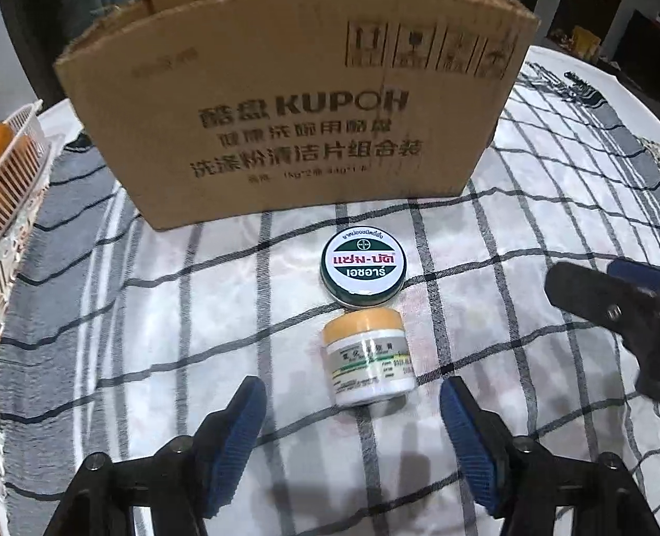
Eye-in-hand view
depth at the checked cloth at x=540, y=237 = 0.21 m.
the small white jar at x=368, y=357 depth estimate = 0.13 m.
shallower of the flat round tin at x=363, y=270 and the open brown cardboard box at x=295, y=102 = The open brown cardboard box.
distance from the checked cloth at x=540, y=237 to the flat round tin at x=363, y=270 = 0.15 m.
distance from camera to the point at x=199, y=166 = 0.17 m.
